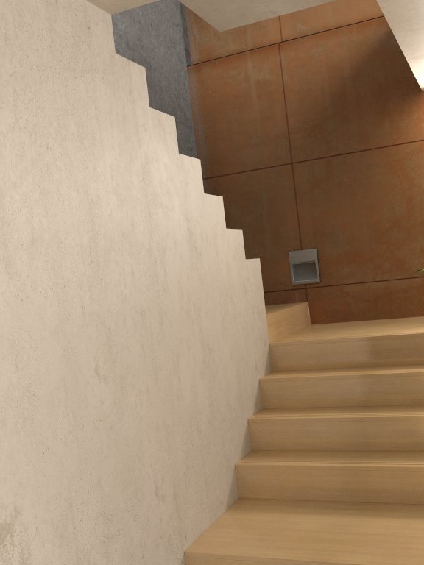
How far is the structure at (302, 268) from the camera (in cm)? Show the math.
Opposite edges: (302, 249), (306, 283)
True size: about 26.4 cm
Size in the image = sqrt((306 - 302)^2 + (283 - 249)^2) = 34 px
Focal length: about 650 px
Distance from the camera = focal length * true size / size in the image = 650 * 26.4 / 34 = 504.7 cm
